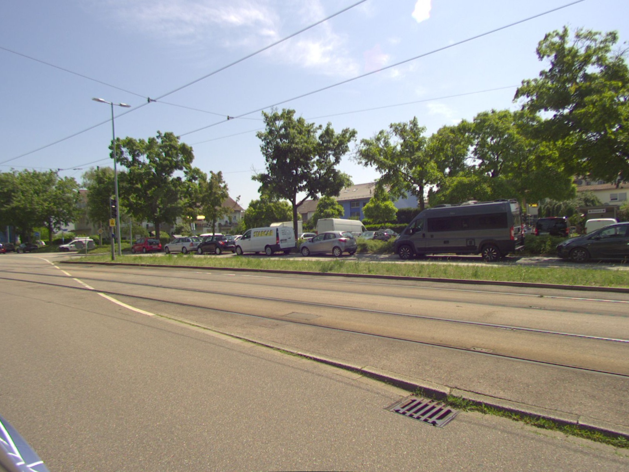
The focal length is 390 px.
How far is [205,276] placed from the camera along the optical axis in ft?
48.1

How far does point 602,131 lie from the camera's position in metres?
15.5

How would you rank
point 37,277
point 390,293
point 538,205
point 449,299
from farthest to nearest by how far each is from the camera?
point 538,205 → point 37,277 → point 390,293 → point 449,299

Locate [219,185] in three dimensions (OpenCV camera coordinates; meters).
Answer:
(-8.66, -4.52, 35.69)

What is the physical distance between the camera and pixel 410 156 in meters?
20.3

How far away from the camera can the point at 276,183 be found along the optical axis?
93.7ft

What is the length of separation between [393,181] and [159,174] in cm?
2762

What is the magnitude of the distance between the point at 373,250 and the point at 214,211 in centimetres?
1665

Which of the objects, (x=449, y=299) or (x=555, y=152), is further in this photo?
(x=555, y=152)

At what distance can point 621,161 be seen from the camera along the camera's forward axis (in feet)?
52.7

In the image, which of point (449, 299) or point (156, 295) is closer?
point (449, 299)

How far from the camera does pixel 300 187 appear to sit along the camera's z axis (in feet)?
95.8

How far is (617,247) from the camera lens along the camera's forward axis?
14518 millimetres

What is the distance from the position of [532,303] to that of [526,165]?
3890 cm

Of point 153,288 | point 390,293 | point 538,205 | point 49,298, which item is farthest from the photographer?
point 538,205

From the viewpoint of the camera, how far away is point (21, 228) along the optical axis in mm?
67205

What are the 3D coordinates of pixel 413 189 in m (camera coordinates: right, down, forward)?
(5.66, -2.59, 22.37)

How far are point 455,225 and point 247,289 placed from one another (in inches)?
447

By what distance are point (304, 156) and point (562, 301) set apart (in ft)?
78.3

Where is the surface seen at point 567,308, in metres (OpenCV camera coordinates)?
(4.39, 1.23, 6.83)

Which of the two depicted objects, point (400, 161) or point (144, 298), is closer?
point (144, 298)

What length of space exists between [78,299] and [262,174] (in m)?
19.3

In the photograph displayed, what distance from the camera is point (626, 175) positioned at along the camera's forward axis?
53.3ft
